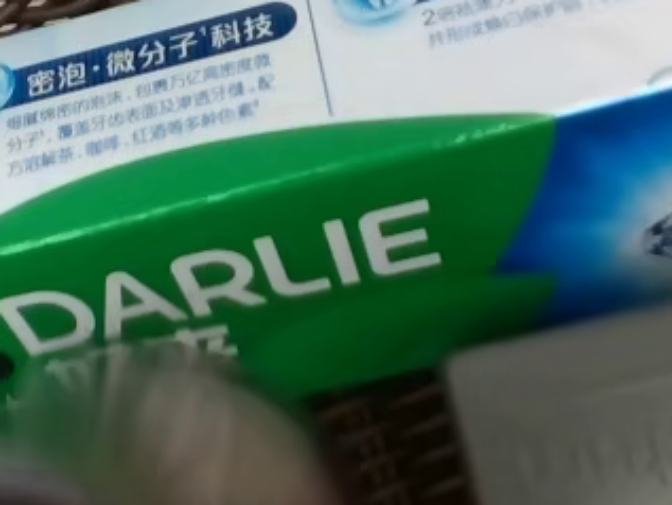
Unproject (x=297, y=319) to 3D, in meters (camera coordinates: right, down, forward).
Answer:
(-0.006, 0.011, 0.205)

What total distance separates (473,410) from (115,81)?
0.07 meters

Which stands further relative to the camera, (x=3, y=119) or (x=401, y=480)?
(x=401, y=480)

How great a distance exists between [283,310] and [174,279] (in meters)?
0.02

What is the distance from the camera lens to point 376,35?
7.41 inches

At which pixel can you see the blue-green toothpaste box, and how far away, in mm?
(246, 225), 184 mm

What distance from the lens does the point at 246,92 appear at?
18.7 cm

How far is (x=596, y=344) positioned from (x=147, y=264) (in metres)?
0.06

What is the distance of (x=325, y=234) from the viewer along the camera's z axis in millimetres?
189

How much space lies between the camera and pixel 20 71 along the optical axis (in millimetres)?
196

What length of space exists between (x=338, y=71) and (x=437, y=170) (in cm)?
2.1

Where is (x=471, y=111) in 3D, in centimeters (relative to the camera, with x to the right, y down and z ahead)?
(1.9, -1.9, 18.0)

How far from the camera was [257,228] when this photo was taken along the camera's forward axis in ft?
0.61

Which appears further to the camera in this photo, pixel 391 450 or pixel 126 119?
pixel 391 450

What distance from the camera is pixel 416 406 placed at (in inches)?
9.21

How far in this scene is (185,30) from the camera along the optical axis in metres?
0.20

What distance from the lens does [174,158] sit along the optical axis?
0.18 meters
